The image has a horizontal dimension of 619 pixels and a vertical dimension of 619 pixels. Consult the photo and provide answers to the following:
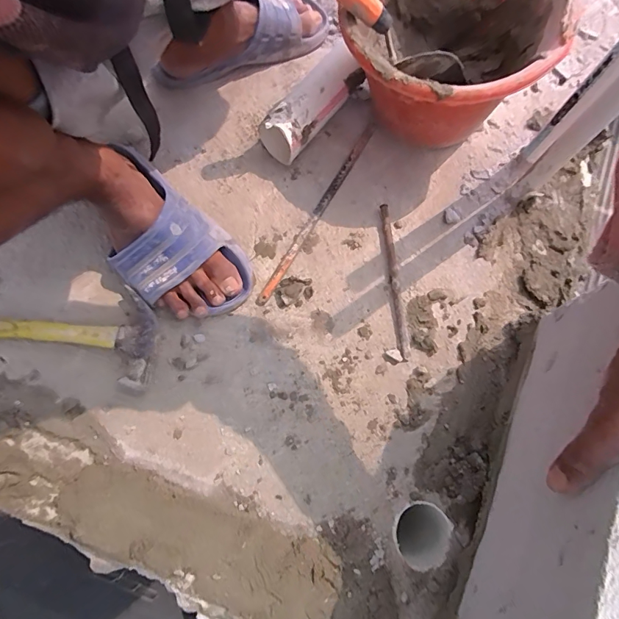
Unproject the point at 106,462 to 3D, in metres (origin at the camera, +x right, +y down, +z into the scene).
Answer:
(-0.212, 0.160, 0.430)

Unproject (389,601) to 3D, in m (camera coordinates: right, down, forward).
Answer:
(0.076, 0.275, 0.386)

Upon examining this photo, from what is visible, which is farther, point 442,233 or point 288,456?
point 442,233

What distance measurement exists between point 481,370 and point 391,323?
0.113m

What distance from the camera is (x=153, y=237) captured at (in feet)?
1.470

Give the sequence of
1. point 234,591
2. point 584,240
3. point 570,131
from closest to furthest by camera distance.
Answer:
point 234,591 < point 570,131 < point 584,240

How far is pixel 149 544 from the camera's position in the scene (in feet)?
1.305

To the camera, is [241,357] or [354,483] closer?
[354,483]

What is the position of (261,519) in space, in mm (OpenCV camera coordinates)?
(-49, 213, 416)

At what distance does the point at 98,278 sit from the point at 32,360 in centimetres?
11.8

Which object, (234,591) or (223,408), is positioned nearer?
(234,591)

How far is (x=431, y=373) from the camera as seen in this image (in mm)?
473

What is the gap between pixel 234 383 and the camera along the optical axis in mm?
466

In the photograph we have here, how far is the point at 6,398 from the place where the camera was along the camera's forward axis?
44.9 cm

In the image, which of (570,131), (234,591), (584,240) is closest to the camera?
(234,591)

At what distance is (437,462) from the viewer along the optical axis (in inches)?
16.93

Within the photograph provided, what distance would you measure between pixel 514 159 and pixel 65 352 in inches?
24.48

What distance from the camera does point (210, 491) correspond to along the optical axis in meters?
0.426

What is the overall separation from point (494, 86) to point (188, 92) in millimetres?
408

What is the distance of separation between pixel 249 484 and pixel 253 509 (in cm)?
2.4

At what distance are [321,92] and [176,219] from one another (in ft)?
0.838

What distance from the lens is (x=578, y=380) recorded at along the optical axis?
0.328m

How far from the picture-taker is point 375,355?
1.563 feet
